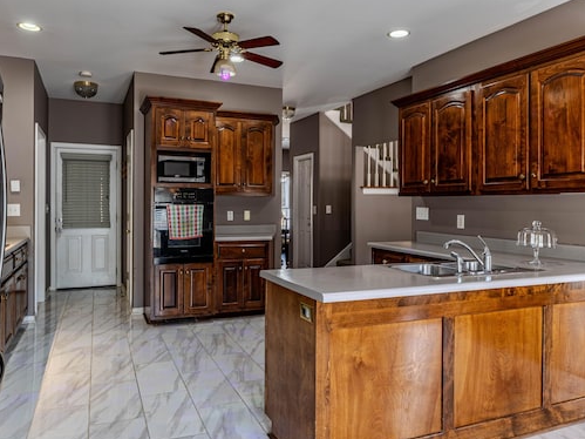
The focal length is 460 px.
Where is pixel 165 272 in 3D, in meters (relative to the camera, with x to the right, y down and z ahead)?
(-1.30, 0.55, 4.75)

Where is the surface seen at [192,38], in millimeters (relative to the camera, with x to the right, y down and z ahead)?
(-872, -1584, 4001)

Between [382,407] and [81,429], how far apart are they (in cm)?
168

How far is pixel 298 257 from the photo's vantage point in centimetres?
853

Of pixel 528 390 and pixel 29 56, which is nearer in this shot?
pixel 528 390

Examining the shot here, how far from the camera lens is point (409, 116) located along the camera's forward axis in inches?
172

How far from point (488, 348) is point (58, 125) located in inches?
236

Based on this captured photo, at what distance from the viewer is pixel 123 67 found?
4.85m

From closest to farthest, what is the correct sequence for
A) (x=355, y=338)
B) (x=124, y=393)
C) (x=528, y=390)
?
(x=355, y=338) < (x=528, y=390) < (x=124, y=393)

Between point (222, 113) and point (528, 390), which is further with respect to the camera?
point (222, 113)

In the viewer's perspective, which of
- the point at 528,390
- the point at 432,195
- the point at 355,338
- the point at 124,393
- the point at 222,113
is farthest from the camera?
the point at 222,113

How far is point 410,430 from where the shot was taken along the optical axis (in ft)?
7.42

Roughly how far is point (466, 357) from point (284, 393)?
925 millimetres

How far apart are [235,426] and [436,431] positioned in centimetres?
109

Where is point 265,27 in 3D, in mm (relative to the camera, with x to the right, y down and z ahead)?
(-224, -1583, 3794)

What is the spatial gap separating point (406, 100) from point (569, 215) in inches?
68.2

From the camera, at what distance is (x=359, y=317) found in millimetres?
2115

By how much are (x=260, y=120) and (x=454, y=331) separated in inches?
145

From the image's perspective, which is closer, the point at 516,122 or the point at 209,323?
the point at 516,122

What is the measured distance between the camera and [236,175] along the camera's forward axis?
17.4 feet

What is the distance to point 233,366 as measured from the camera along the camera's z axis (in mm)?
3597

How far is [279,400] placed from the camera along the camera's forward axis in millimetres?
2413

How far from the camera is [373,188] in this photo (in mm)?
6778
